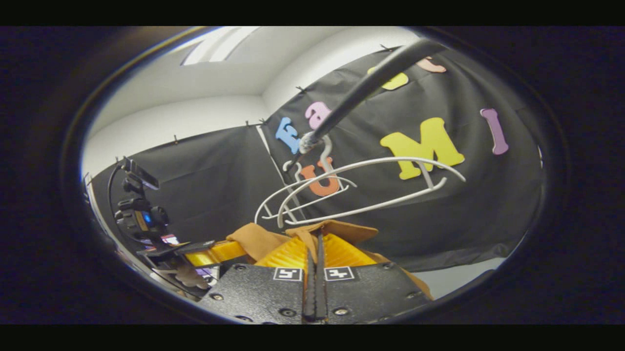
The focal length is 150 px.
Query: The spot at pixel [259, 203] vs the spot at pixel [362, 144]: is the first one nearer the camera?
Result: No.
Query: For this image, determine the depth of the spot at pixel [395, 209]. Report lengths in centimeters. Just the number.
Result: 72.6
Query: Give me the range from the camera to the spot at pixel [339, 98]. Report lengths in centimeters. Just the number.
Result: 67.2
